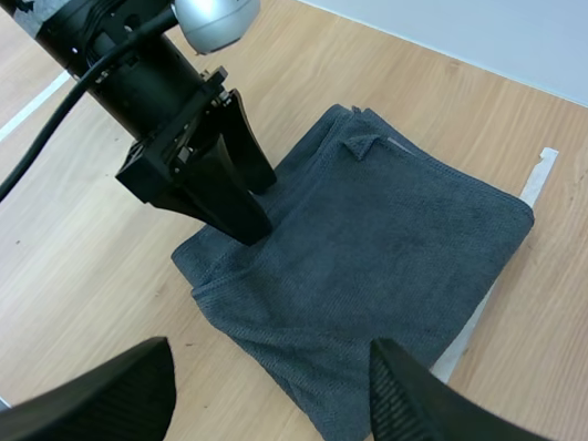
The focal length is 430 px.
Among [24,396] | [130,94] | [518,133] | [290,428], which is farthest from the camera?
[518,133]

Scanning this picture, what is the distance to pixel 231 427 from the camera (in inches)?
11.00

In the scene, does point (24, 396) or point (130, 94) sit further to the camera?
point (24, 396)

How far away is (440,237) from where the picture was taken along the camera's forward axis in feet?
1.01

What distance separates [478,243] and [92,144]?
1.136 ft

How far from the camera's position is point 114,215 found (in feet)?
1.21

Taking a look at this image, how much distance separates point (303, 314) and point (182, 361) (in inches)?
3.69

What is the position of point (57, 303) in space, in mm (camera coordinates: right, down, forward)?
(-182, 64, 338)

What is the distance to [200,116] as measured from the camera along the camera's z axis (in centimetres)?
25.6

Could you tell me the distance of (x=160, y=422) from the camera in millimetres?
114

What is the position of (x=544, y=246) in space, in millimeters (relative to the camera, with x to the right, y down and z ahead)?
(188, 19, 309)

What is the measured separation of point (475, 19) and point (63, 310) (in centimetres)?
41.0

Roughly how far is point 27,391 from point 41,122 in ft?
0.83

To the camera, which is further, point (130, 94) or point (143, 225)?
point (143, 225)

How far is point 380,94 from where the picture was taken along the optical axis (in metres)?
0.39

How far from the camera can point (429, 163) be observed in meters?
0.34

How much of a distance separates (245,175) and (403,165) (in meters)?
0.12

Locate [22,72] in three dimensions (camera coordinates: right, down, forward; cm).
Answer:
(-27.9, -15.2, 46.5)

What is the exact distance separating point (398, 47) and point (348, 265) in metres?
0.24

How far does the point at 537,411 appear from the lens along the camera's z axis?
10.20 inches

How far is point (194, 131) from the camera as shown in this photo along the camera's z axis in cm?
25.3

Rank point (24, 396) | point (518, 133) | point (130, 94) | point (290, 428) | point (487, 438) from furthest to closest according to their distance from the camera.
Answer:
point (518, 133) → point (24, 396) → point (290, 428) → point (130, 94) → point (487, 438)

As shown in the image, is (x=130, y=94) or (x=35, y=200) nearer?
(x=130, y=94)
